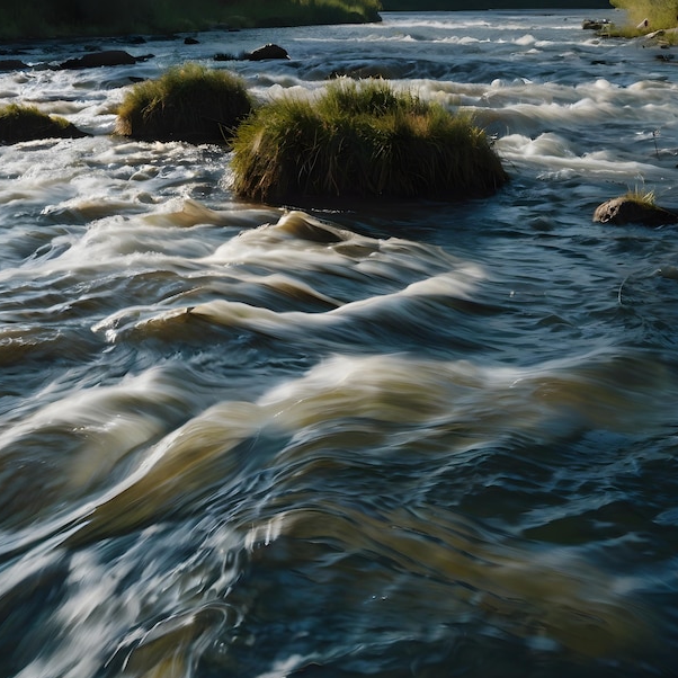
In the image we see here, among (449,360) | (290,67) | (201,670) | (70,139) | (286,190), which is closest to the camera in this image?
(201,670)

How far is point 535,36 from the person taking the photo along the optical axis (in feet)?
119

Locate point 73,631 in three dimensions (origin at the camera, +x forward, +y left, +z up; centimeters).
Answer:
(254, 79, -88)

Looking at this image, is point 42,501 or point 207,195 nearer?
point 42,501

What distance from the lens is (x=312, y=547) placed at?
278 cm

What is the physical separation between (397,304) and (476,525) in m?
2.80

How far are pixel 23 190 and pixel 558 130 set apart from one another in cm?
776

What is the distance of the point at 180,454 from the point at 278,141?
5701 millimetres

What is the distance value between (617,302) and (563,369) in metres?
1.41

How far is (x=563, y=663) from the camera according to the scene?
226 centimetres

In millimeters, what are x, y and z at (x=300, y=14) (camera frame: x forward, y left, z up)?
(56206, 2571, 21497)

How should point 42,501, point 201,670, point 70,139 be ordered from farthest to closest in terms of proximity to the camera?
point 70,139, point 42,501, point 201,670

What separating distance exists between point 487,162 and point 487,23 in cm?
4661

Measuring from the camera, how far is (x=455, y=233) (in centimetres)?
755

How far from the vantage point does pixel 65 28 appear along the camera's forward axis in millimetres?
41407

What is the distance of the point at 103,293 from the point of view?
5734 mm

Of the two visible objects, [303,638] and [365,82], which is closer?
[303,638]

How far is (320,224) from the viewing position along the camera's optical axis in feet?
24.8

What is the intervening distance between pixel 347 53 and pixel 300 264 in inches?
901

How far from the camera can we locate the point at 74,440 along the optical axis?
3.75 metres

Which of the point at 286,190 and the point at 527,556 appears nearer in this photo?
the point at 527,556

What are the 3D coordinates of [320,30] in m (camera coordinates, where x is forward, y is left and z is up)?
(45.90, 1.00, 16.64)

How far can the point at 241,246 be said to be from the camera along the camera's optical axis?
7.04 metres
